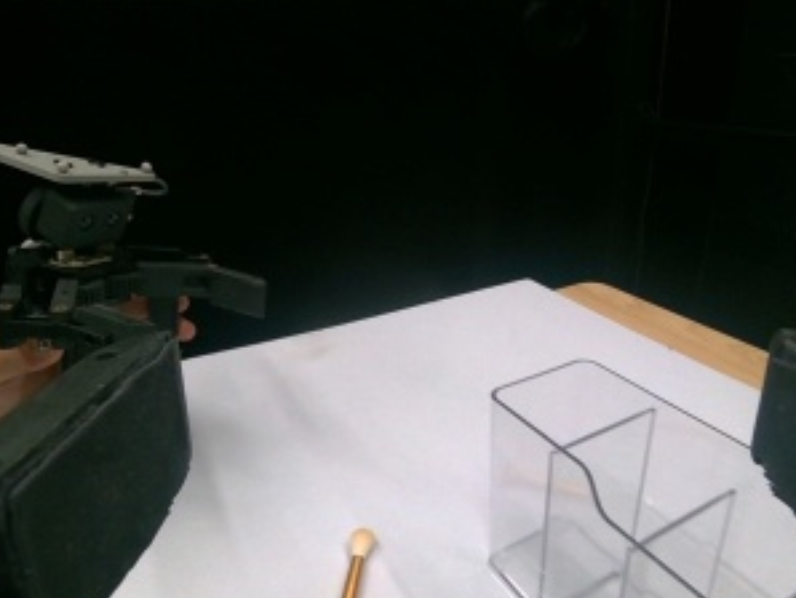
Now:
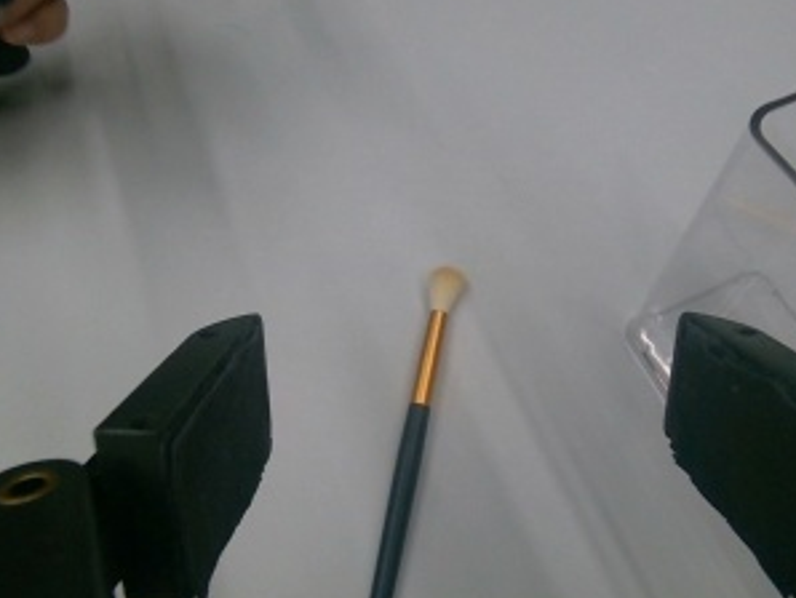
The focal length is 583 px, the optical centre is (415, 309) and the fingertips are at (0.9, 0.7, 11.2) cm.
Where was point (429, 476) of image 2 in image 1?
out of view
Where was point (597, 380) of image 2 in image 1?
[470, 594]
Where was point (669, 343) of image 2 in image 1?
[513, 563]
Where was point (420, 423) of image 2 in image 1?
out of view
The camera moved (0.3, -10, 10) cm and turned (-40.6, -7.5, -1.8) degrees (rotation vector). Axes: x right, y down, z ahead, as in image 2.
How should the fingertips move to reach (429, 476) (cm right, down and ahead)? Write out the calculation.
In image 1: out of view, so can't triangulate
Depth ≈ 19.0 cm
Right of the camera = (x − centre x) × depth ÷ focal length = (429 − 415) × 19.0 ÷ 583 = 0.5 cm
Down from the camera = (y − centre y) × depth ÷ focal length = (476 − 309) × 19.0 ÷ 583 = 5.4 cm
From the fingertips = (right, down, depth) − fingertips = (0.5, 5.4, 19.0) − (0.9, 0.7, 11.2) = (-0.4, 4.7, 7.8) cm
If I closed now, would that point be between the fingertips? no
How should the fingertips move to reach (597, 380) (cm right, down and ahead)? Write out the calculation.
In image 1: (470, 594)
Lens distortion: small
Corrected for the turn = (470, 594) rotated by (40.6, 7.5, 1.8) degrees = (543, 161)
Parallax in y = 161 − 380 = -219 px
Pixels from centre = 161 − 309 = -148 px
Depth = (focal length × move down − pixels from centre × move ahead) ÷ parallax = (583 × (-10) − (-148) × 10) ÷ (-219) = (-5830 − (-1480)) ÷ (-219) = -4350 ÷ (-219) = 19.9 cm
Right of the camera = (x − centre x) × depth ÷ focal length = (597 − 415) × 19.9 ÷ 583 = 6.2 cm
Down from the camera = (y − centre y) × depth ÷ focal length = (380 − 309) × 19.9 ÷ 583 = 2.4 cm
From the fingertips = (right, down, depth) − fingertips = (6.2, 2.4, 19.9) − (0.9, 0.7, 11.2) = (5.3, 1.7, 8.7) cm
If I closed now, would that point be between the fingertips? no
